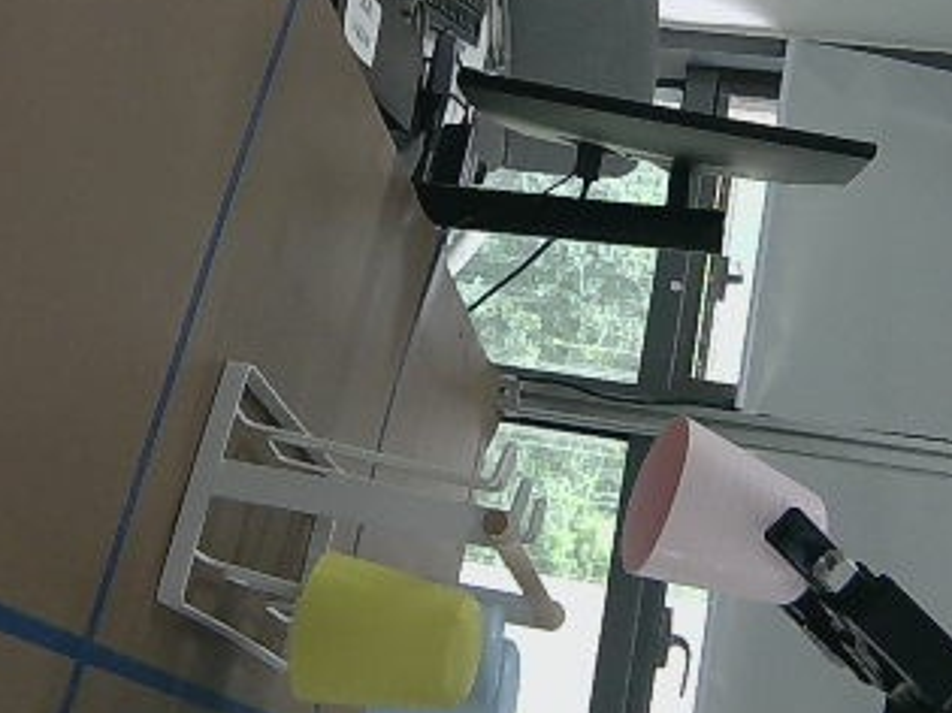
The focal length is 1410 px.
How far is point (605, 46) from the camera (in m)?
2.287
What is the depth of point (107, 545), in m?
0.659
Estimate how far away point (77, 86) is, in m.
0.587
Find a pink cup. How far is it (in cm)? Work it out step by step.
Pixel: (714, 506)
Endpoints: (702, 586), (751, 453)
Size in the image = √((751 − 702)² + (586 − 453)²) = 142 px
True size ≈ 6.9 cm
Distance = focal length × true size / size in the image = 1410 × 6.9 / 142 = 68.5 cm
